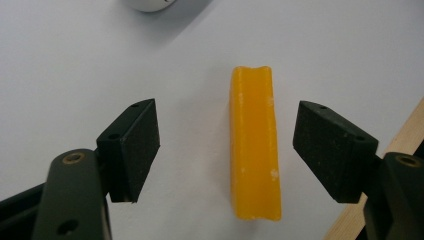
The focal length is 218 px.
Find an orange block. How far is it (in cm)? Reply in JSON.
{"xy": [255, 145], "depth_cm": 14.9}
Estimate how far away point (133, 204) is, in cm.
20.1
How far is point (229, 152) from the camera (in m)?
0.213
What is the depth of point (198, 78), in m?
0.234
